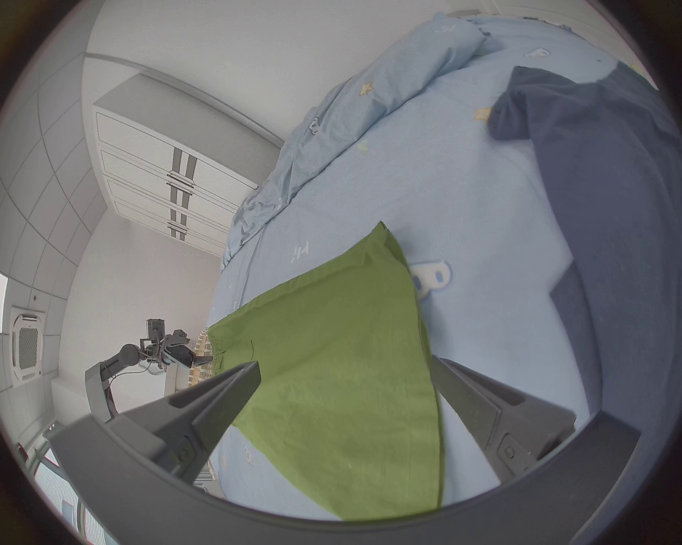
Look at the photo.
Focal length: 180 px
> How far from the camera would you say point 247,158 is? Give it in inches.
43.5
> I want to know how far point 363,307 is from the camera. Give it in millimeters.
167
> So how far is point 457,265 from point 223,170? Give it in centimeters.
141.7
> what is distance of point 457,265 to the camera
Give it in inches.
5.0
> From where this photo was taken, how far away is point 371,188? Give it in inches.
9.4
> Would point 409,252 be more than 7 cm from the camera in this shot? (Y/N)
Y
